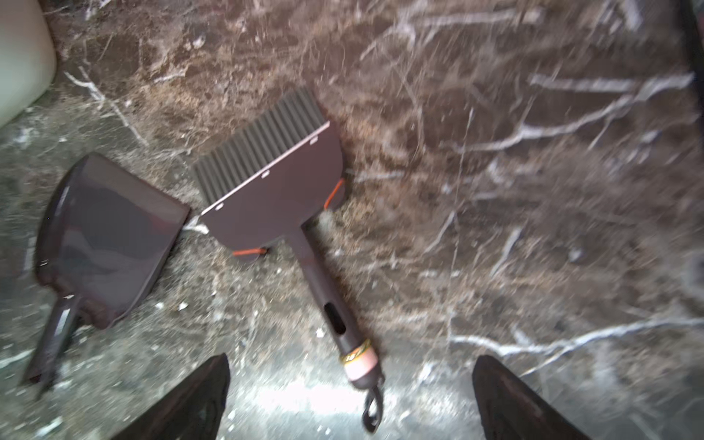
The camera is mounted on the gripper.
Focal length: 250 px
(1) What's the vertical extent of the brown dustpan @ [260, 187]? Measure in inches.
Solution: 1.0 inches
